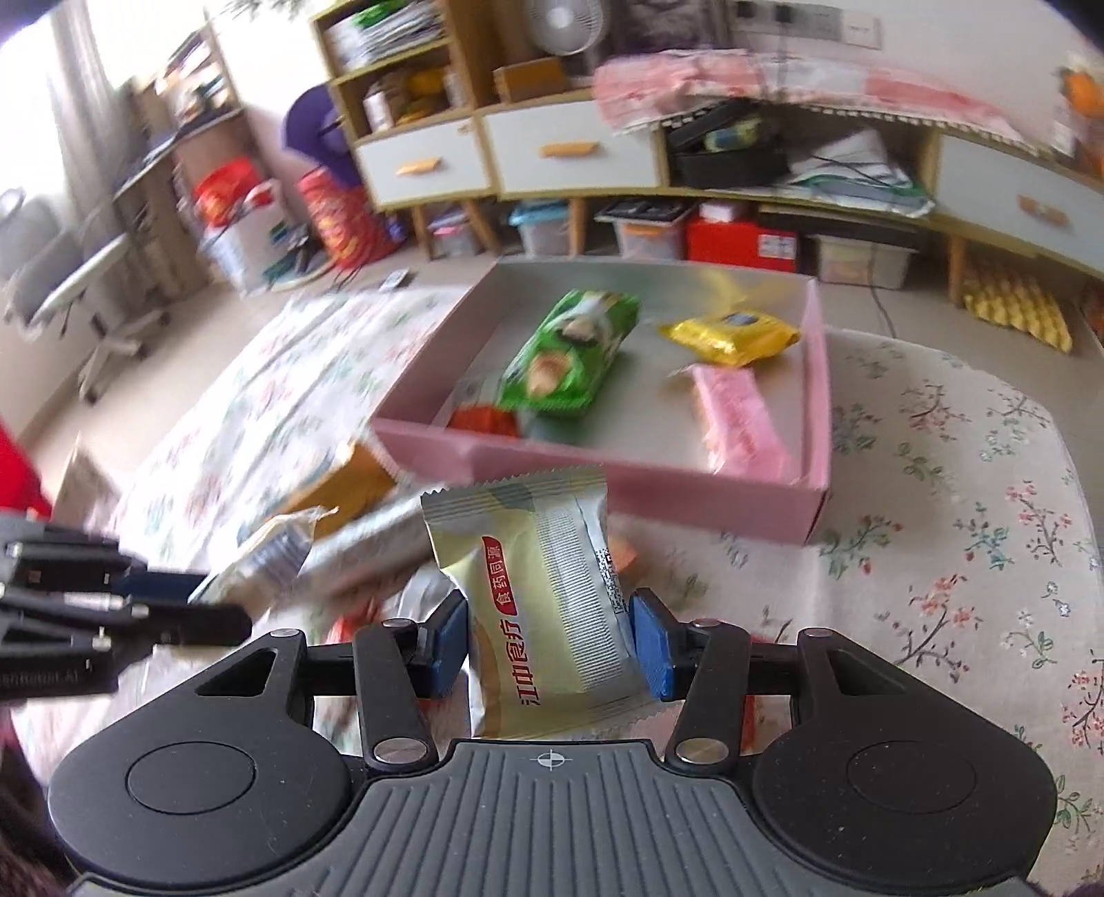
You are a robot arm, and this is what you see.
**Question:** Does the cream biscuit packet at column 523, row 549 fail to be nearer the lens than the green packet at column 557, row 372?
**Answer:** no

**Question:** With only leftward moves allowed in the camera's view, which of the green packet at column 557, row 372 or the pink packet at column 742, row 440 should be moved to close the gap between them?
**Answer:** the pink packet

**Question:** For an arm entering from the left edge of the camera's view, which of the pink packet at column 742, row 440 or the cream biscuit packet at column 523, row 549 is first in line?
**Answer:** the cream biscuit packet

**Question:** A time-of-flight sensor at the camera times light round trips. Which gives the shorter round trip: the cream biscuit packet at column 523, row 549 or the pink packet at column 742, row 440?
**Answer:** the cream biscuit packet

